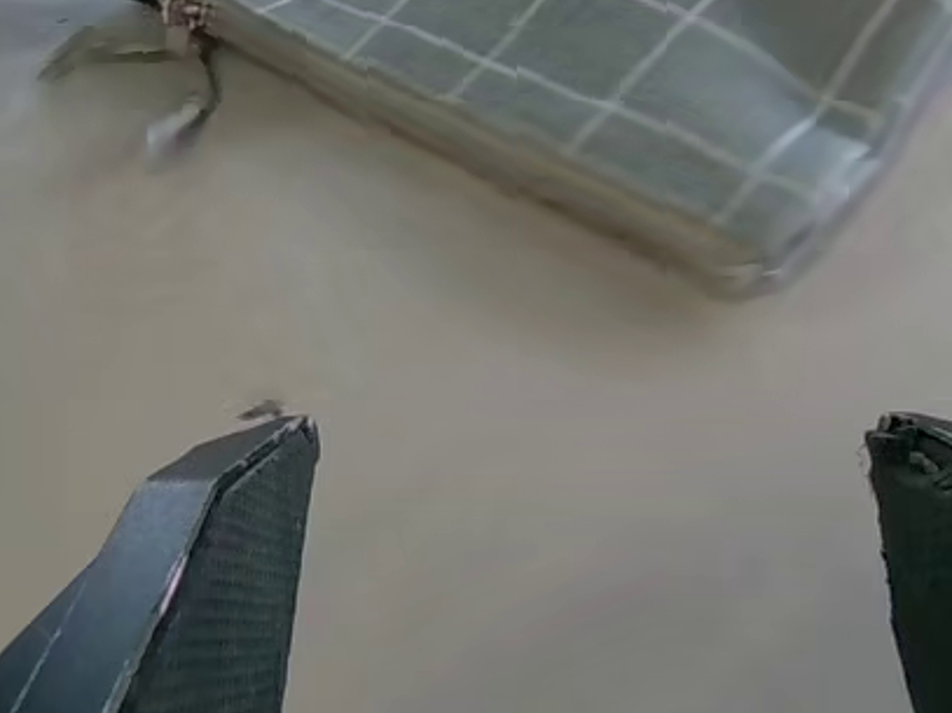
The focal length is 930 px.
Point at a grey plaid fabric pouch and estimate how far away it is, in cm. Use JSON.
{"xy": [681, 57], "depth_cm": 23.3}
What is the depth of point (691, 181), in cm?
20.8
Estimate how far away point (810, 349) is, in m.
0.185
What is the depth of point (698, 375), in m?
0.184
